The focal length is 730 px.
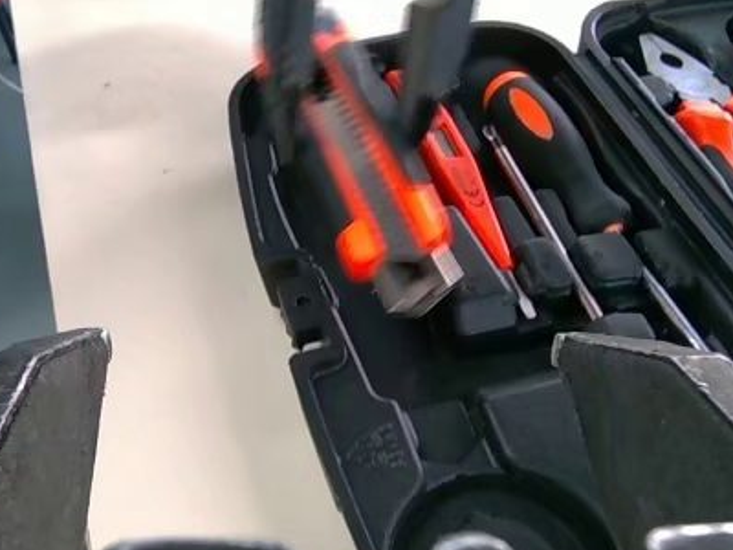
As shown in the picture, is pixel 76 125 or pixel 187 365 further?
pixel 76 125

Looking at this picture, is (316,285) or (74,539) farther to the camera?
(316,285)

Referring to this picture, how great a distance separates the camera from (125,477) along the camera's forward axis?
7.88 inches

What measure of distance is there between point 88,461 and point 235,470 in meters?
0.120

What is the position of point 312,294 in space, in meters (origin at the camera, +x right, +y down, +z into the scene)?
(-0.017, 0.006, 0.227)

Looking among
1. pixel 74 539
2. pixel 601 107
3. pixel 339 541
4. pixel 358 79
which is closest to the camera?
pixel 74 539

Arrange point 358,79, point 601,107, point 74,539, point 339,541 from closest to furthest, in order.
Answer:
point 74,539 → point 339,541 → point 358,79 → point 601,107

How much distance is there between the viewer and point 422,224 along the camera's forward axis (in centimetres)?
20.6

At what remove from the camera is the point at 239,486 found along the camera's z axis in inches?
7.84

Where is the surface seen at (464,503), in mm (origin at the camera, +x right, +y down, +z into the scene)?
(25, 59, 188)

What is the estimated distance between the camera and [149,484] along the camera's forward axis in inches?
7.83

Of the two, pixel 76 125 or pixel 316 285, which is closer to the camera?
pixel 316 285

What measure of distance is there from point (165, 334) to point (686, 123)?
198mm

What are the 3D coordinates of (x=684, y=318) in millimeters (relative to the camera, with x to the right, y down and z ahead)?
(95, 13, 231)

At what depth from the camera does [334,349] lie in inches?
8.41

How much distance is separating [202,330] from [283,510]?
68 mm

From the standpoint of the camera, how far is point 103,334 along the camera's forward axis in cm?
10.0

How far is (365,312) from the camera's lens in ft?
0.750

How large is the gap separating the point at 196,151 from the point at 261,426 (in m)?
0.128

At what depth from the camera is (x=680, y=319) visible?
0.229 metres

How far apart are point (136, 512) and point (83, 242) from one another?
0.109 meters

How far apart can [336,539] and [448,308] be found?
0.077 meters

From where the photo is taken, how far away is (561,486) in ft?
0.614
